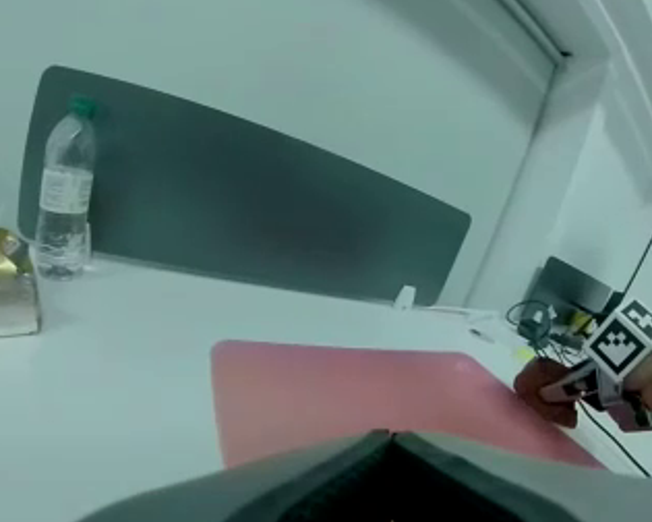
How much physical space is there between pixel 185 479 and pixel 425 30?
1.034 m

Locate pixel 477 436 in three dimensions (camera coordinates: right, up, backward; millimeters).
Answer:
(168, -204, -299)

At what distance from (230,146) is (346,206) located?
0.211 m

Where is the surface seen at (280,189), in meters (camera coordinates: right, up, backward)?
(-0.073, 0.112, -0.496)

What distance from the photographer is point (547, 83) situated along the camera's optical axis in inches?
37.01

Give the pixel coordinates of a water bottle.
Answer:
(65, 191)

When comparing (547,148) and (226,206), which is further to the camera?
(547,148)

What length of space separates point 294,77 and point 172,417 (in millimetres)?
714

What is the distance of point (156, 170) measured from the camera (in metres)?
0.425

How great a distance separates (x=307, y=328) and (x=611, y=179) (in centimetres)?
142.7

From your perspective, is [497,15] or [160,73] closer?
[160,73]

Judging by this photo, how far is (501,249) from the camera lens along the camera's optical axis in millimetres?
1032

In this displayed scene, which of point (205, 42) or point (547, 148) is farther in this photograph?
point (547, 148)

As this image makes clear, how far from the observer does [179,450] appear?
204 mm

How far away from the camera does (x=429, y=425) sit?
11.93 inches

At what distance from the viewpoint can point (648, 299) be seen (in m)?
1.126

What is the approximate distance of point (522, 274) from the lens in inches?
37.24

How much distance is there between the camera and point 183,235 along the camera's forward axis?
47.1cm
